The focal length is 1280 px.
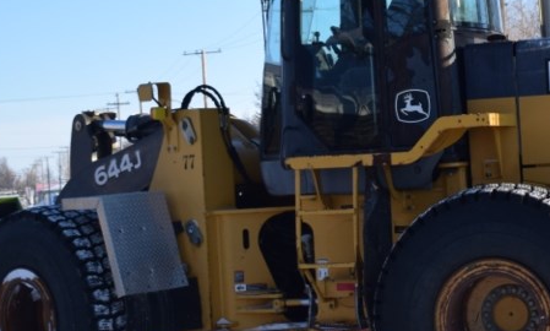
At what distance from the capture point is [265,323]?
322 inches

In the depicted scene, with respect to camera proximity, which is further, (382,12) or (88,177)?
(88,177)

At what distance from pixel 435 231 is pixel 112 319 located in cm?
229

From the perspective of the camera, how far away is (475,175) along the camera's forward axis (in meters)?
7.36

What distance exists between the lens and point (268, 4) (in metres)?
8.15

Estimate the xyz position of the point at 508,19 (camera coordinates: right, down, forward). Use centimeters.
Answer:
(714, -447, 3861)

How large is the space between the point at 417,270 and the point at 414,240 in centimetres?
16

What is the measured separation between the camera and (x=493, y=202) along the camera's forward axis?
662 centimetres

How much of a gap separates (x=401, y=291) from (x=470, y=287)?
14.6 inches

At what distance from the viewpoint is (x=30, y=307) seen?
27.9ft

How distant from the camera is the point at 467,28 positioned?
7553mm

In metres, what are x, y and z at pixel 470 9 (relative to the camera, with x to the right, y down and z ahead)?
(1.18, -0.94, 7.63)

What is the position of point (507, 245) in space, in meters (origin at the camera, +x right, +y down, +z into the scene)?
(1.20, 0.41, 6.54)

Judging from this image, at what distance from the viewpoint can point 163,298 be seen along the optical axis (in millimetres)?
8126

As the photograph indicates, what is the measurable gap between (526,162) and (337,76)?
1.25 meters

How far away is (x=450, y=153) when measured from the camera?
737 centimetres

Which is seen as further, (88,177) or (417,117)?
(88,177)

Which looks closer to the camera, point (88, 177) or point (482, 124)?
point (482, 124)

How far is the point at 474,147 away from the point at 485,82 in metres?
0.38

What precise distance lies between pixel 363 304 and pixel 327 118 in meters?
1.13

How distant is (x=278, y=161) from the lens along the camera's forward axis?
26.4 feet
